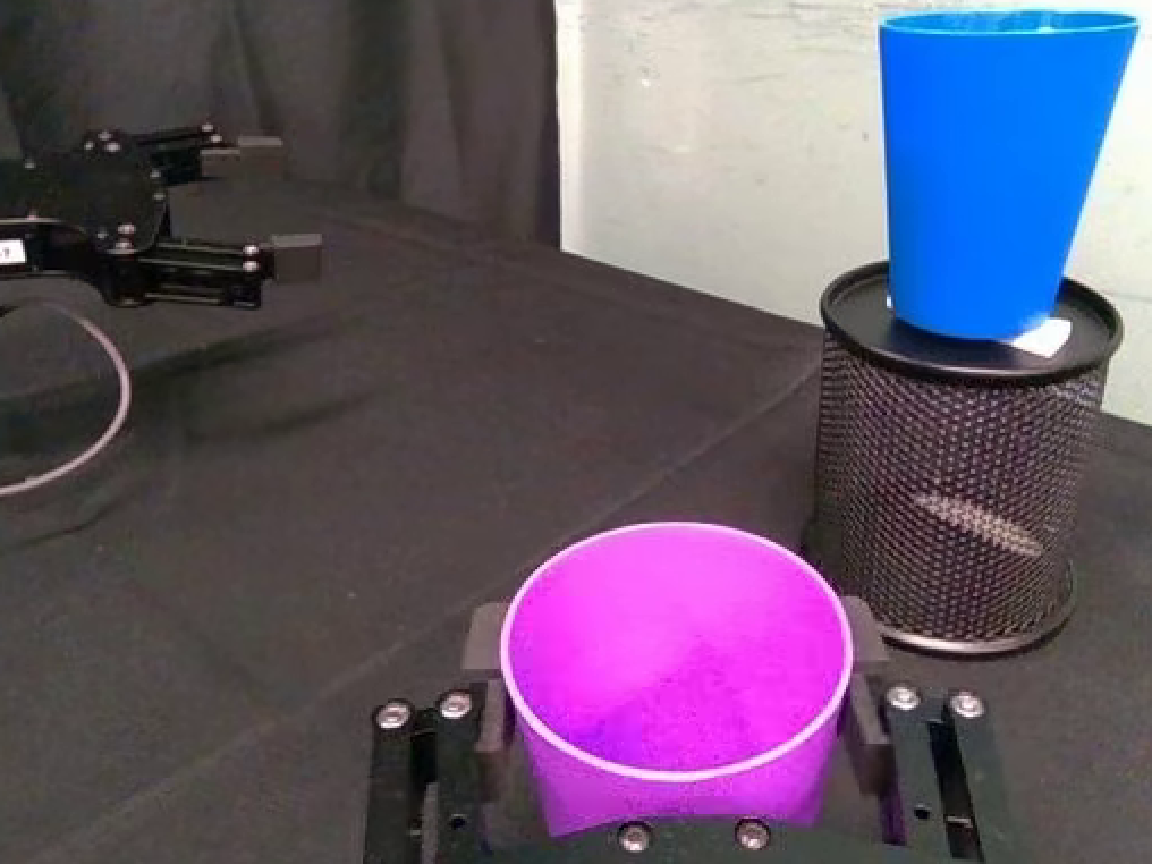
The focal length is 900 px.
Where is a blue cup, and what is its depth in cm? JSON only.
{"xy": [996, 94], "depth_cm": 20.8}
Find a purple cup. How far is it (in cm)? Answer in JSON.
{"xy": [679, 654], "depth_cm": 16.9}
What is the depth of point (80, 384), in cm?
45.2
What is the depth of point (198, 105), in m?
0.784
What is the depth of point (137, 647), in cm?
28.0
